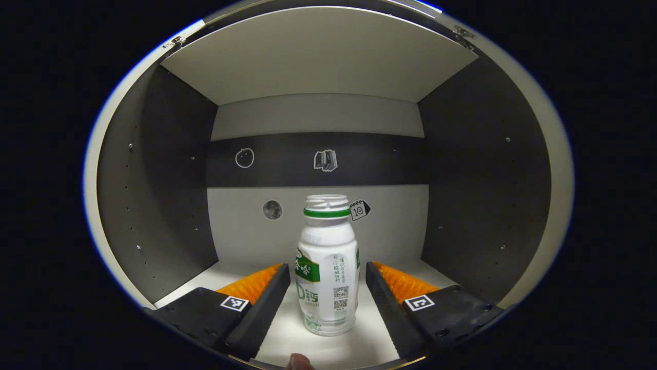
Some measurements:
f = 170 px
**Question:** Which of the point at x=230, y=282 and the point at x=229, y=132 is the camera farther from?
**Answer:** the point at x=229, y=132

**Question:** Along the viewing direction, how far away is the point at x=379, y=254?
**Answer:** 318 mm

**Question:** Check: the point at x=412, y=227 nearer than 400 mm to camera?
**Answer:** yes

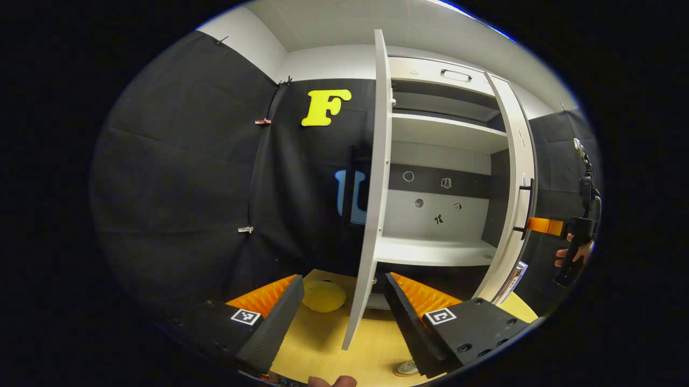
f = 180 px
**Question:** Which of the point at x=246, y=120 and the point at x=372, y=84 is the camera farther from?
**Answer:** the point at x=372, y=84

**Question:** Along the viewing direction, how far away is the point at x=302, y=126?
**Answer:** 964 mm

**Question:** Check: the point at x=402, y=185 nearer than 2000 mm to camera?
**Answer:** yes

